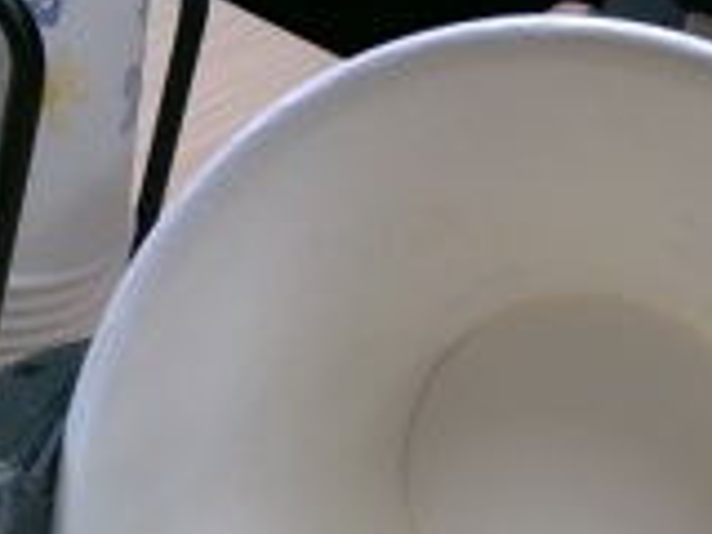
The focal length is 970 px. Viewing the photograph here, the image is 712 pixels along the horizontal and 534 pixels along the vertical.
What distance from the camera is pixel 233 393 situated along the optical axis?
8.7cm

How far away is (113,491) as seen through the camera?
0.256ft

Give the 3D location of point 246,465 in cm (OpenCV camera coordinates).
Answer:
(-1.0, 1.9, 9.0)

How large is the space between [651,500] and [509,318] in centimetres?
2.6

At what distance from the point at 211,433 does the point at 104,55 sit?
13.4 centimetres

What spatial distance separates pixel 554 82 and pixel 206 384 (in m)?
0.038

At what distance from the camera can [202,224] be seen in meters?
0.077

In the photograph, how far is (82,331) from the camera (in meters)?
0.236

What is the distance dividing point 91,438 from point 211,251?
1.7 cm

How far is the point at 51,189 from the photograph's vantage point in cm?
20.6

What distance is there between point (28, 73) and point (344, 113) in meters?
0.117

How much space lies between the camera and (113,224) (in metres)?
0.229

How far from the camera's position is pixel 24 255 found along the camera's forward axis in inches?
8.26

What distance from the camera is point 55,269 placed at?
216 mm

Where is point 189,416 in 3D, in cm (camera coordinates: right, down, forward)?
(-1.4, 1.3, 8.3)

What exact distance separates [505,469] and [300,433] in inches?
1.10

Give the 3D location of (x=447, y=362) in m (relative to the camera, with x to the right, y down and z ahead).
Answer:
(0.010, 0.011, 0.105)

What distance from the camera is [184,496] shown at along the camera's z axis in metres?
0.084
